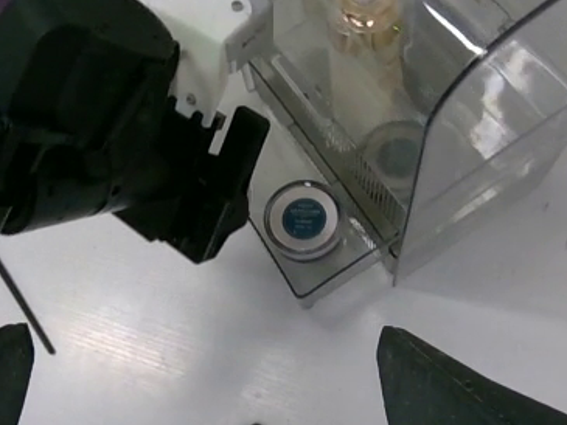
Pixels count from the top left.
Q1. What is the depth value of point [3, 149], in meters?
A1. Looks like 0.239 meters.

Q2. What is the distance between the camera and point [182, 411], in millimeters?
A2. Approximately 524 millimeters.

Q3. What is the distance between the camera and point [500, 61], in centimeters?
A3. 27.4 centimeters or so.

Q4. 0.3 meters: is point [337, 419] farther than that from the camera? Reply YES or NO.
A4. YES

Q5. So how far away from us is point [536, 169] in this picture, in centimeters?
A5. About 49.7 centimeters from the camera.

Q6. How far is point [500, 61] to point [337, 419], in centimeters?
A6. They're about 33.9 centimeters apart.

